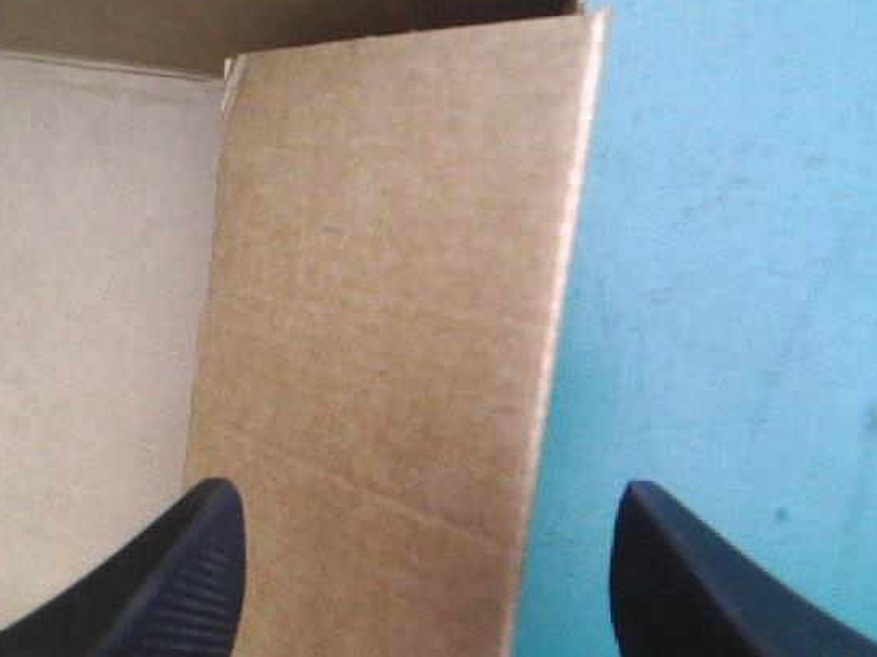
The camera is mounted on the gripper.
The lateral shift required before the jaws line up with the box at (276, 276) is 3 centimeters to the left.
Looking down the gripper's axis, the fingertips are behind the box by 7 centimeters.
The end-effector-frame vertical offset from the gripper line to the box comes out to 2 centimeters up.
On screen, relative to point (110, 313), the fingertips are lower.
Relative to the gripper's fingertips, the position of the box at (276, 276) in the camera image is higher.
